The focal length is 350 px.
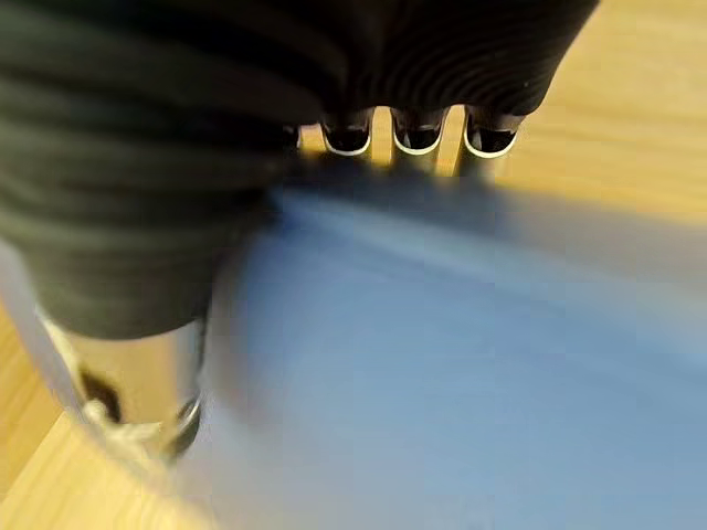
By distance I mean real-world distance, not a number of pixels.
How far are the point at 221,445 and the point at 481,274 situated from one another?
104mm

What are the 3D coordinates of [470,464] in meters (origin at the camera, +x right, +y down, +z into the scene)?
(0.030, 0.040, 0.077)

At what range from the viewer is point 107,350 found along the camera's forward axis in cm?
6.4

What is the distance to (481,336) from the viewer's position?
2.59 inches

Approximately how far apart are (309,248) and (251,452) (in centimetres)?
7.9

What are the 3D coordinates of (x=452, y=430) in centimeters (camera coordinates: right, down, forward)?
(2.5, 3.2, 7.5)

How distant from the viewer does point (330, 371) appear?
8.3 centimetres

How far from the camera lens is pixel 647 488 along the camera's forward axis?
0.211ft

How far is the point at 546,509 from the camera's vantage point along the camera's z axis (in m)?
0.077

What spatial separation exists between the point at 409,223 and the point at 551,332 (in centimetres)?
3.1

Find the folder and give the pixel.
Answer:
(465, 375)

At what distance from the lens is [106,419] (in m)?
0.075

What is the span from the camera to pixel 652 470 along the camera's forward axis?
0.204 feet

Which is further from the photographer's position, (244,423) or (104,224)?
(244,423)

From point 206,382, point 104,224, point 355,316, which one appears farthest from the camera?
point 206,382

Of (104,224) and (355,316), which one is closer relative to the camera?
(104,224)

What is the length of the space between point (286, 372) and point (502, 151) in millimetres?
101

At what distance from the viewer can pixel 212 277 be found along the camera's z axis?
69 mm
